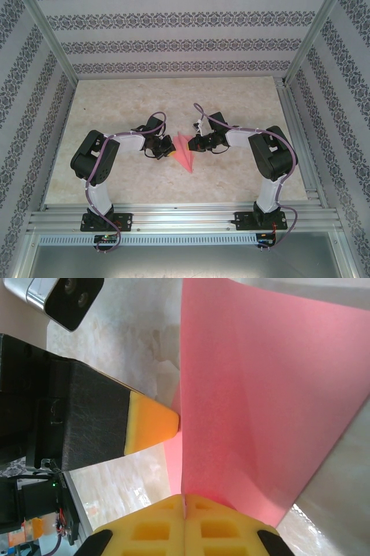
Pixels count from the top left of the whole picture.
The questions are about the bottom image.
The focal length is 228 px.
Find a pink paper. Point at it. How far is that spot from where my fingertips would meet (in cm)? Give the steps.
Where the fingertips would meet: pixel (186, 505), depth ~ 9.3 cm
Pink paper: pixel (260, 394), depth ~ 10.1 cm
Forward = object depth - fingertip depth = 10.1 - 9.3 = 0.8 cm
Right of the fingertips ~ 3.3 cm
Down from the fingertips ~ -4.7 cm
Total distance = sqrt(forward**2 + right**2 + down**2) = sqrt(0.8**2 + 3.3**2 + (-4.7)**2) = 5.8 cm
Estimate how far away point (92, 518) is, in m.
0.308
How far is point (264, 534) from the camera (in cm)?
6.1
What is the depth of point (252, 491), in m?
0.108
